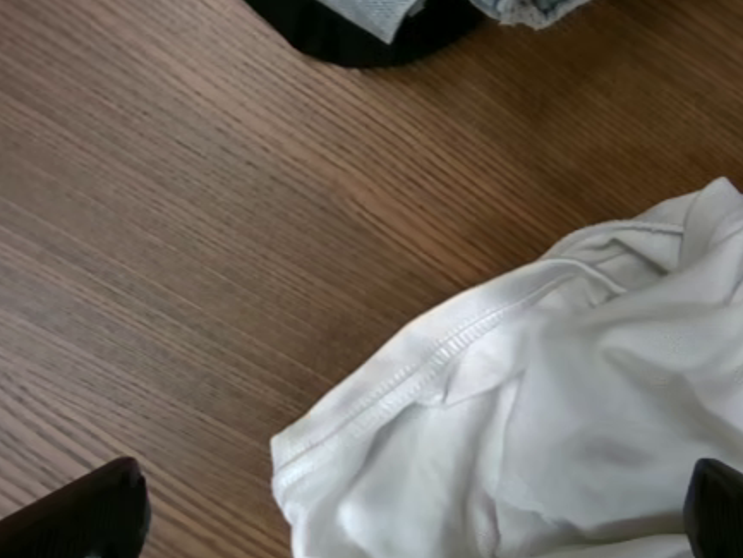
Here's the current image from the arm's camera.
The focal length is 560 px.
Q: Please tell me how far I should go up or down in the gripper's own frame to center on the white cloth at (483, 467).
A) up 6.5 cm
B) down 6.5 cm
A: B
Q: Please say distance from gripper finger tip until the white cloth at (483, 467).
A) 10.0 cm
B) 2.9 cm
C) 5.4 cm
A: A
